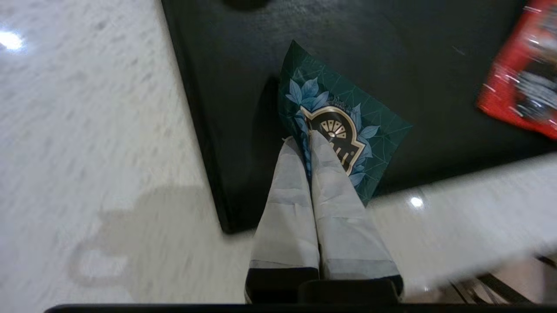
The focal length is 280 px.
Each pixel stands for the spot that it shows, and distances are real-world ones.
Distance (point 112,97, point 382,12): 0.166 meters
Distance (point 109,110, point 508,141): 0.265 meters
Distance (point 226,199, point 459,239): 0.179 meters
